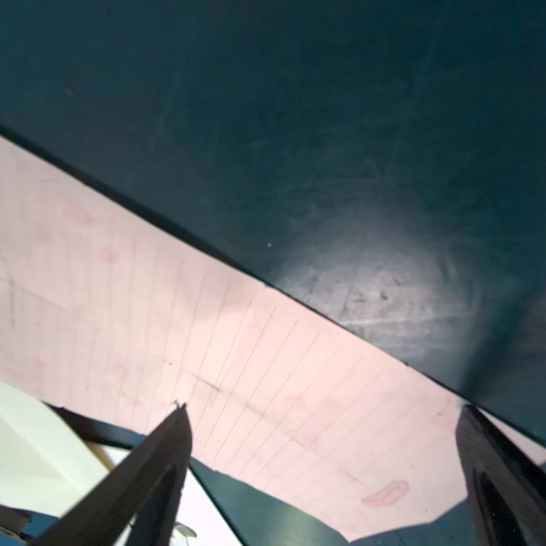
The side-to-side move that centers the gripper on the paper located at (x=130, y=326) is 79 mm left.
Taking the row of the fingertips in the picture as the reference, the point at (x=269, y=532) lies below it.
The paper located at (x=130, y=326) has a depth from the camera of 129 mm.
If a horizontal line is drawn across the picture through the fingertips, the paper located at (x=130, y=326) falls above it.
